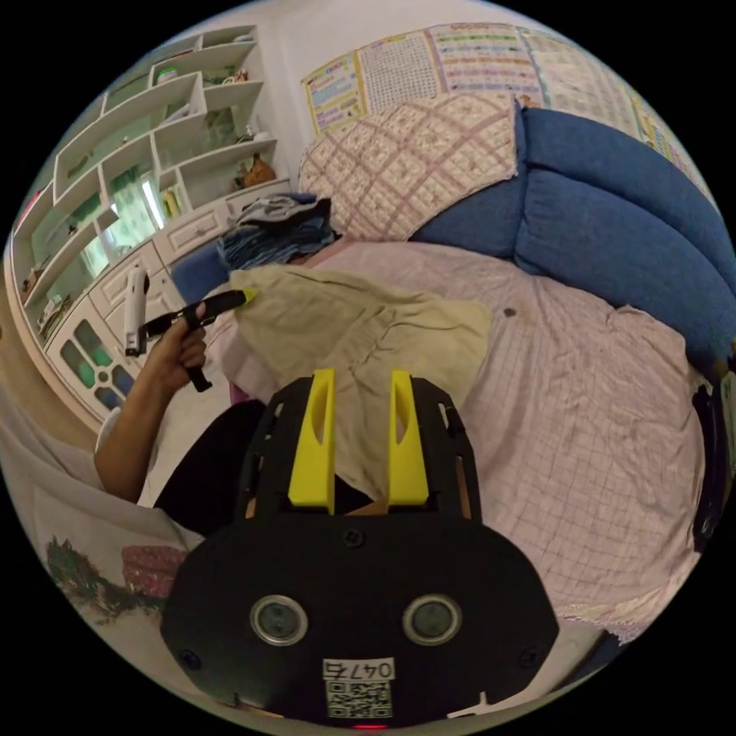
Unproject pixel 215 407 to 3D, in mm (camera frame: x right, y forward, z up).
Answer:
(-1057, 1219, -220)

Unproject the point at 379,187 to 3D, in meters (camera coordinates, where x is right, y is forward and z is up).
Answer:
(0.027, 0.679, 0.753)

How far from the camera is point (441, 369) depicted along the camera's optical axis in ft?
1.15

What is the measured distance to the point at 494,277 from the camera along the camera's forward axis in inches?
21.75

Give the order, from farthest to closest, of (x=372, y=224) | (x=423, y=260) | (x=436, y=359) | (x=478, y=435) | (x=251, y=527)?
(x=372, y=224) → (x=423, y=260) → (x=436, y=359) → (x=478, y=435) → (x=251, y=527)

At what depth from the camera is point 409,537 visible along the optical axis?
0.04 metres

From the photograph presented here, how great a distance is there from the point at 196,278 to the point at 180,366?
3.361 feet

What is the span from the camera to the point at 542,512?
0.20m

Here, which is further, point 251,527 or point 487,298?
point 487,298

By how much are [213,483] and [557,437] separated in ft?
1.90

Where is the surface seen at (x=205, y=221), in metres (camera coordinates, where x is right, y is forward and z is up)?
(-1.119, 0.964, 1.019)

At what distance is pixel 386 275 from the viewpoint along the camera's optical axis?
64.4cm

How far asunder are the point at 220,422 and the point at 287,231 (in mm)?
846

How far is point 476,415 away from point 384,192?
87.6cm

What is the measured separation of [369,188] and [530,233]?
649 millimetres

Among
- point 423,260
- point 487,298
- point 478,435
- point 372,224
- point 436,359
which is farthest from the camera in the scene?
point 372,224

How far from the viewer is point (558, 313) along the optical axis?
0.41 metres

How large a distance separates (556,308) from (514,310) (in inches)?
5.42

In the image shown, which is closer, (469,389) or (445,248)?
(469,389)

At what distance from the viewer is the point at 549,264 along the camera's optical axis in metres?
0.48

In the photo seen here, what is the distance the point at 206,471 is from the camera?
0.30 metres

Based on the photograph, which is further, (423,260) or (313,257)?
(313,257)

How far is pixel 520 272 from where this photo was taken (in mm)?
567
